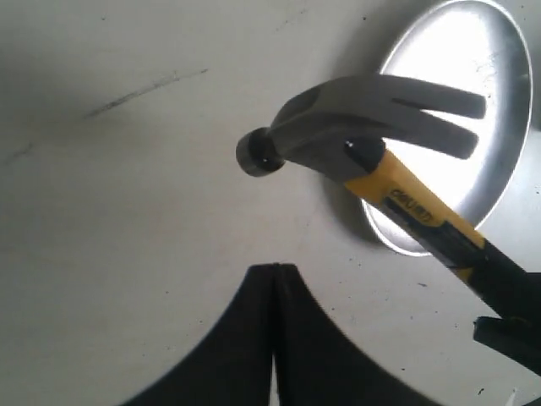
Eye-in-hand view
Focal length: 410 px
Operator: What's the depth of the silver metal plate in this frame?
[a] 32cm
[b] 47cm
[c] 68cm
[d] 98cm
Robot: a
